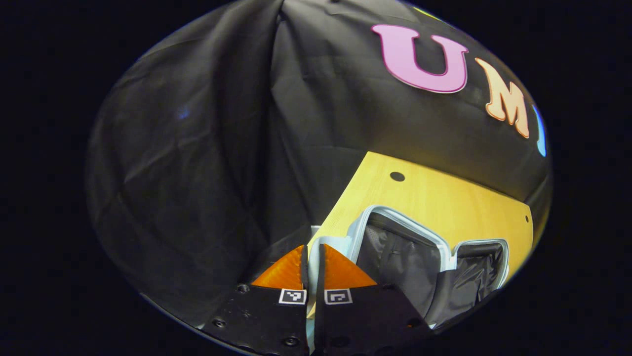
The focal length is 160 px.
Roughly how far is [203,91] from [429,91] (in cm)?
63.7

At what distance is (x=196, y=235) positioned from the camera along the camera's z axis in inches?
13.42

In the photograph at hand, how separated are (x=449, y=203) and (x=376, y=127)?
1.257ft

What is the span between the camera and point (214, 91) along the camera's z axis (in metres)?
0.282

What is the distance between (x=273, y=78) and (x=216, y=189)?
46.6cm

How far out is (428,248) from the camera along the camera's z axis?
0.712 ft

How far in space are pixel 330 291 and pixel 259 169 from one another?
0.529 meters

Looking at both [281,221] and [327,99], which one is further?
[281,221]

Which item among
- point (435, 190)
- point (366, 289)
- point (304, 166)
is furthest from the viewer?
point (304, 166)

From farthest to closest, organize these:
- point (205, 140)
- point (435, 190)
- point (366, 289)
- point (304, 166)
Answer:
point (304, 166) → point (435, 190) → point (205, 140) → point (366, 289)

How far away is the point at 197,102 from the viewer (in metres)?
0.258

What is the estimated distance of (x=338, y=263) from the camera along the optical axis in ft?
0.333

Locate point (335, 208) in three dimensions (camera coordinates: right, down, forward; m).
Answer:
(0.047, 0.076, 0.385)

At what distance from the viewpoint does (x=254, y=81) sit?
0.375 meters

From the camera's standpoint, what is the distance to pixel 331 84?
453 mm

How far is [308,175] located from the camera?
0.734 metres

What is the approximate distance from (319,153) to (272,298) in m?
0.631

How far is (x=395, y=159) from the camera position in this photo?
0.550m

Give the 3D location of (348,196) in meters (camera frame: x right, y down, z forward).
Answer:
(0.087, 0.045, 0.417)

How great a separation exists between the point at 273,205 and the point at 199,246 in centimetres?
37.0

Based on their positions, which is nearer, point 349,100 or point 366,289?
point 366,289

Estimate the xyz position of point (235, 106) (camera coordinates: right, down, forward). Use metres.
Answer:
(-0.232, -0.244, 0.365)

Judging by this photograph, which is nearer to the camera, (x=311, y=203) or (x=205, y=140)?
(x=205, y=140)
